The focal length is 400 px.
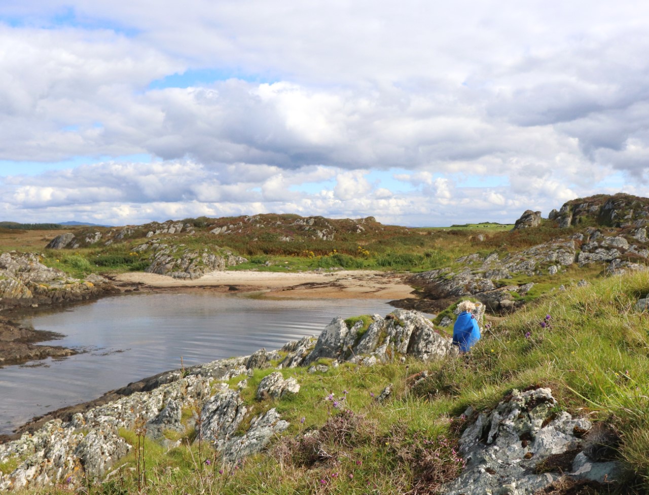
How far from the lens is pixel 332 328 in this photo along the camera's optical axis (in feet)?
45.2

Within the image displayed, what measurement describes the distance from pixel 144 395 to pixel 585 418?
472 inches

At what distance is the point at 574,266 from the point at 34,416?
34.1 m

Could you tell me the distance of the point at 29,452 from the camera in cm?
952

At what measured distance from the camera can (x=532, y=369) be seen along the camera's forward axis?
513 cm

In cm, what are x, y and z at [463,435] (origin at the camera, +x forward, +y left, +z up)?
(419, -144, -195)

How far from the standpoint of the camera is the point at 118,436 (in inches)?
371

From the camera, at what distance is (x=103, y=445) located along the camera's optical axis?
906cm

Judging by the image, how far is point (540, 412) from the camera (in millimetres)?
3842

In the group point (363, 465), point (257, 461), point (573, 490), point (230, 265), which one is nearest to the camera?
point (573, 490)

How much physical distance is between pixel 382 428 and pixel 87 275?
4909 centimetres

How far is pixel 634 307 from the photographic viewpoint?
6.75 m

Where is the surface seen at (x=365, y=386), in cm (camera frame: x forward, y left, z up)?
(862, -88, -298)

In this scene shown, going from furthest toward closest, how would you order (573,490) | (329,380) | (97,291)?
(97,291), (329,380), (573,490)

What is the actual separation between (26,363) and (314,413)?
19554 millimetres

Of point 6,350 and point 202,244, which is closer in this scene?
point 6,350

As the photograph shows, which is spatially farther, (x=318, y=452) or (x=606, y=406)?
(x=318, y=452)

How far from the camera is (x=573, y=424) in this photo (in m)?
3.61

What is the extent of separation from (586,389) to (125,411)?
1155 cm

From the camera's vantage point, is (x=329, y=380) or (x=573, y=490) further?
(x=329, y=380)

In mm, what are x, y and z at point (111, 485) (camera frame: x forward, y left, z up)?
(5473, 2889, -3237)

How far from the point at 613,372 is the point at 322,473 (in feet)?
10.3

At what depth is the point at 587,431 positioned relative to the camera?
3.48 metres
